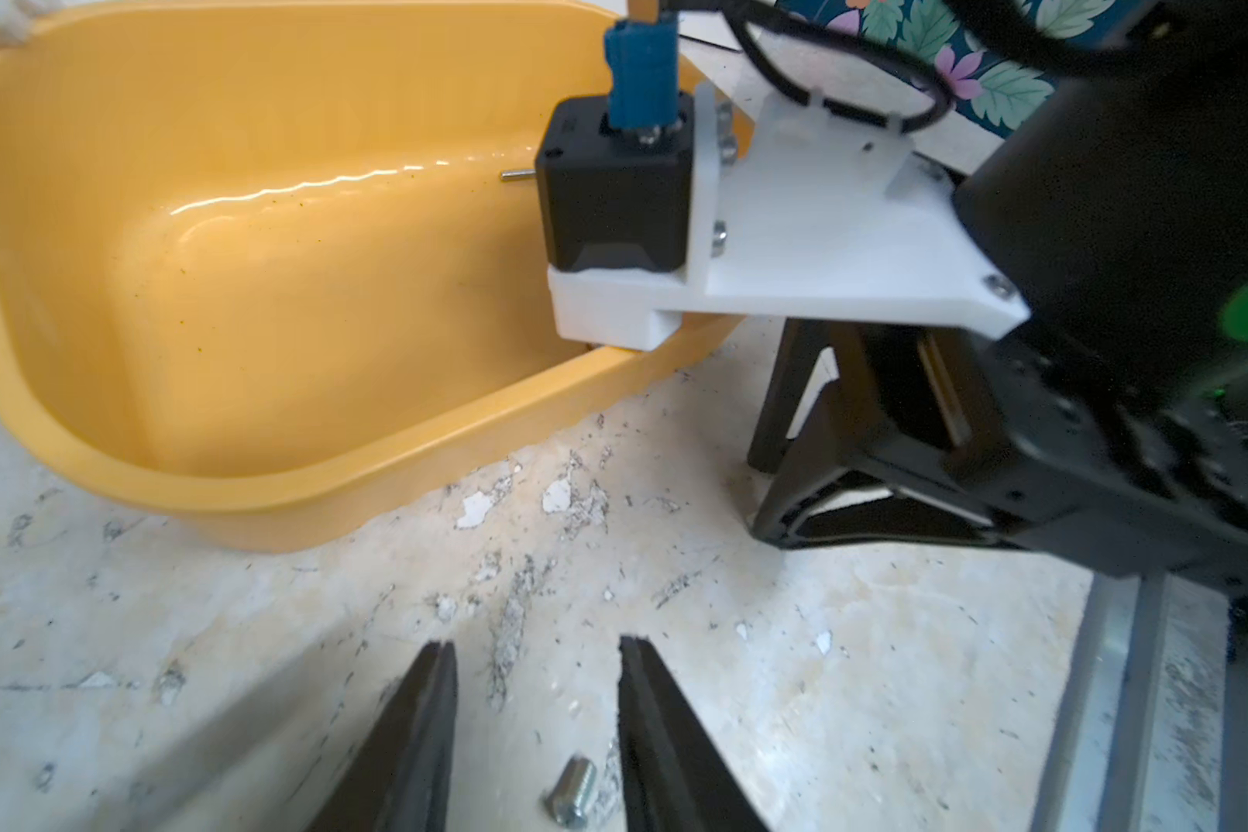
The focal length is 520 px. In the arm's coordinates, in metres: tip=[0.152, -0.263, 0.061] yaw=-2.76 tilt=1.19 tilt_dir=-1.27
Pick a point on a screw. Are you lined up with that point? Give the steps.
Screw: at (566, 801)
Going straight down, the gripper lands at: (505, 717)
Gap right in the image ≈ 0.016 m
Gap up in the image ≈ -0.016 m
Image right, in the arm's axes = (cos(yaw), sin(yaw)) = (cos(-2.76), sin(-2.76)) = (-0.928, -0.372)
Image up, in the arm's axes = (-sin(yaw), cos(yaw)) = (0.372, -0.928)
Move = gap right * image right + gap up * image up = 0.016 * (-0.928, -0.372) + (-0.016) * (0.372, -0.928) = (-0.021, 0.009) m
Goal = tip + move = (0.152, -0.263) + (-0.021, 0.009) = (0.131, -0.254) m
Distance to move = sqrt((-0.021)^2 + 0.009^2) = 0.023 m
Lined up (within 0.02 m)? 0.023 >= 0.02, so no
